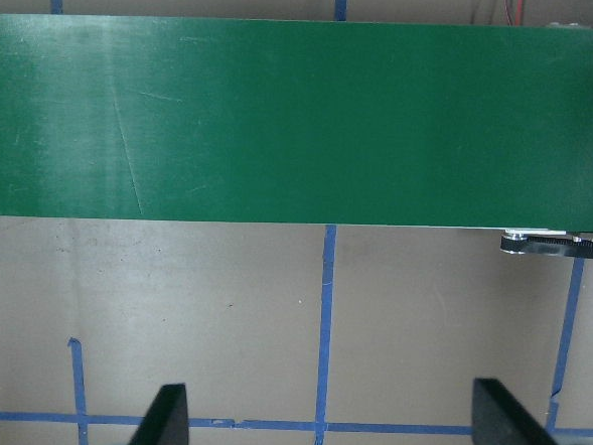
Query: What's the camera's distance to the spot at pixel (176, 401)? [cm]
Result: ~13.3 cm.
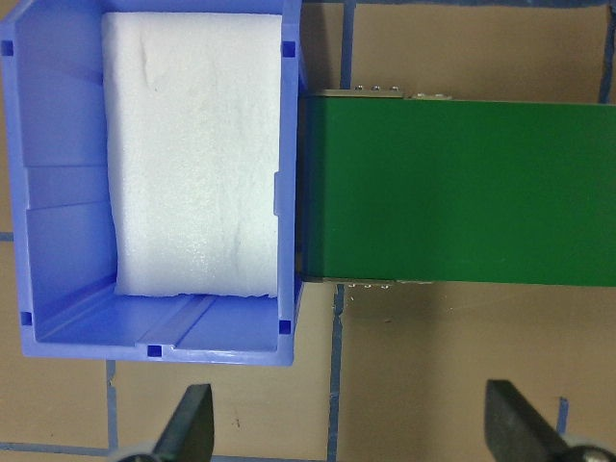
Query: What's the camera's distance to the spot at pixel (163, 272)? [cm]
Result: ~41.8 cm.
